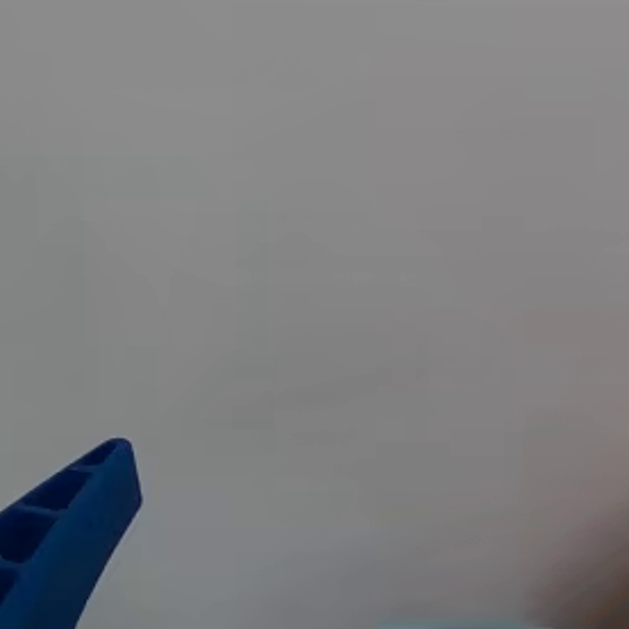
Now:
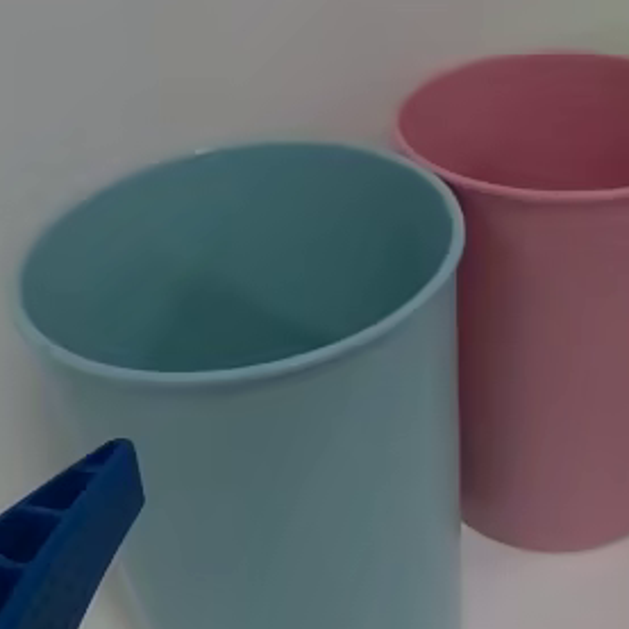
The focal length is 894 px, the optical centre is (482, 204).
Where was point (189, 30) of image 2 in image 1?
[363, 398]
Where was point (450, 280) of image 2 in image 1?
out of view
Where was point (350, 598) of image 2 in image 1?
out of view
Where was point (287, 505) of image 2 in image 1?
out of view
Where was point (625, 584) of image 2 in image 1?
out of view
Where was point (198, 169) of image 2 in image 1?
out of view
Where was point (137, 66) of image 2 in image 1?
[283, 449]
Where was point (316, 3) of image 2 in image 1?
[542, 355]
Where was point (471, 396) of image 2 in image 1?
out of view
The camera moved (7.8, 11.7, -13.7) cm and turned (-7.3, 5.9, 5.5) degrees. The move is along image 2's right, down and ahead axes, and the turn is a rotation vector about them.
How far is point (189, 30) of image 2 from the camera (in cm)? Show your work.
In image 1: (363, 398)
Lens distortion: small
Without the rotation = (363, 398) rotated by (7.3, -5.9, -5.5) degrees = (285, 299)
Parallax in y = 299 - 30 = 269 px
Pixels from centre = 299 - 204 = 95 px
Depth = (focal length * move down - pixels from centre * move ahead) / parallax = (894 * 11.7 - 95 * (-13.7)) / 269 = (10459.8 - (-1301.5)) / 269 = 11761.3 / 269 = 43.7 cm
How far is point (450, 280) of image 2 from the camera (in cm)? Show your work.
In image 1: out of view, so can't triangulate
Depth ~ 31.5 cm
